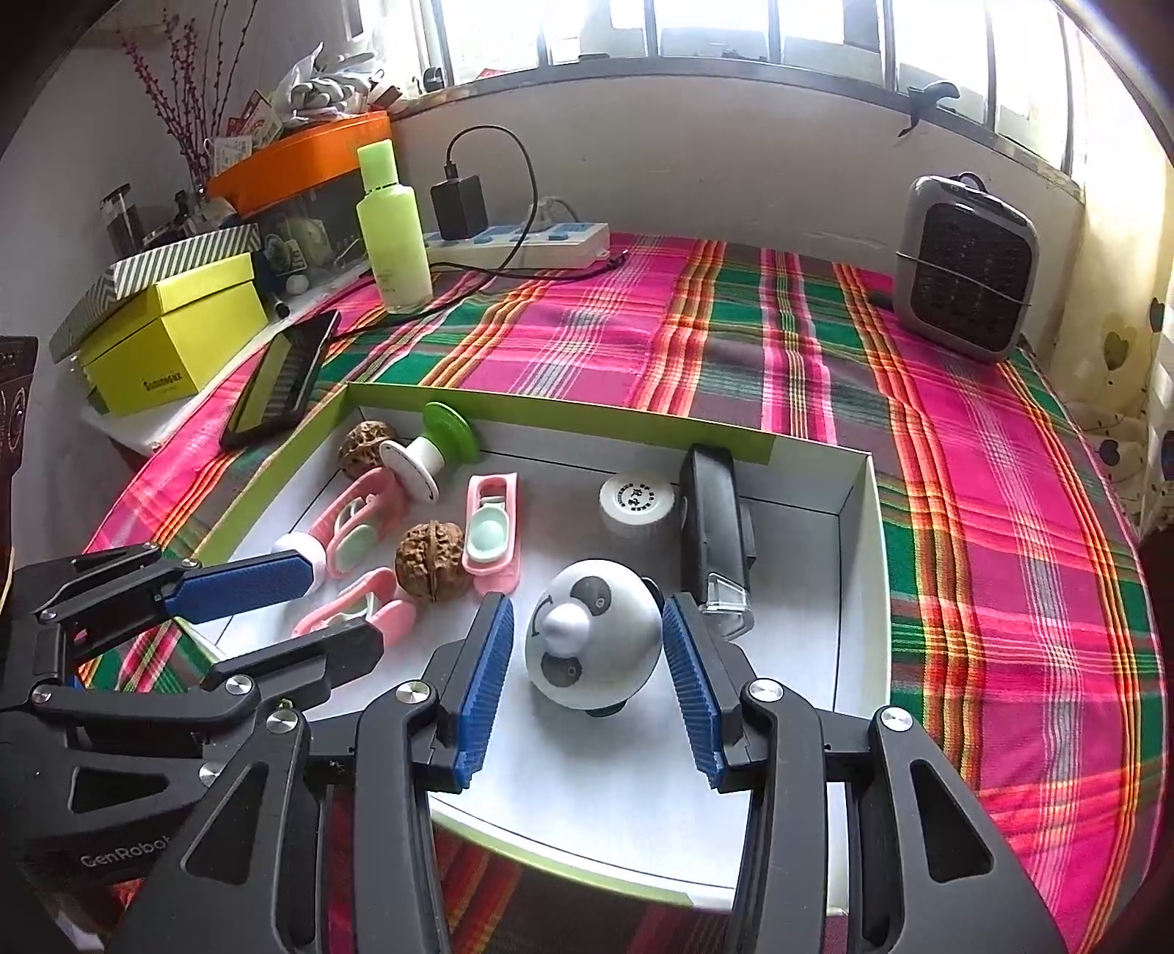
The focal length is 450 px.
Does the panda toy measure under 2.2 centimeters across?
Nope.
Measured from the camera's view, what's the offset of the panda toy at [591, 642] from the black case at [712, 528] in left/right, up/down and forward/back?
3.8 centimeters left / 2.6 centimeters down / 2.8 centimeters back.
